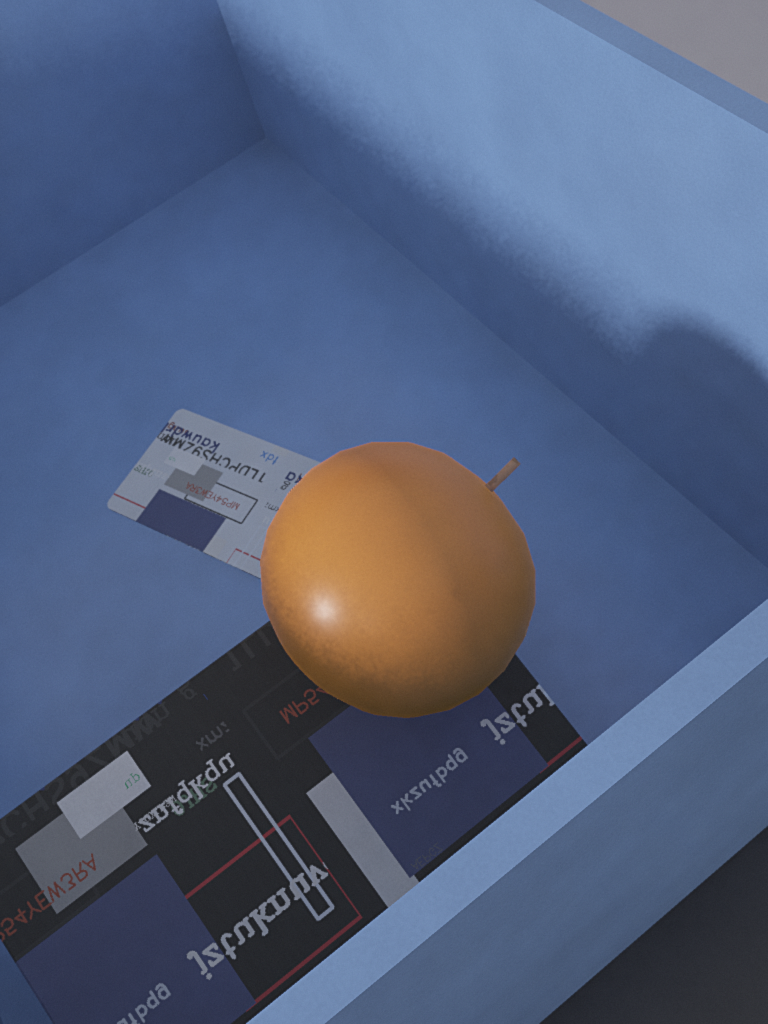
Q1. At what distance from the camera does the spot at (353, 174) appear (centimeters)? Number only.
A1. 45.1

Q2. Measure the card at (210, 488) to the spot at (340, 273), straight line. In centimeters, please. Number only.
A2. 12.1

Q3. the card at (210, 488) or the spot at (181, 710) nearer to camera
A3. spot at (181, 710)

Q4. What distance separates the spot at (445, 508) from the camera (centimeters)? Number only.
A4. 23.9

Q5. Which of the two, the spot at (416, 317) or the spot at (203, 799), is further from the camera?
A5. spot at (416, 317)

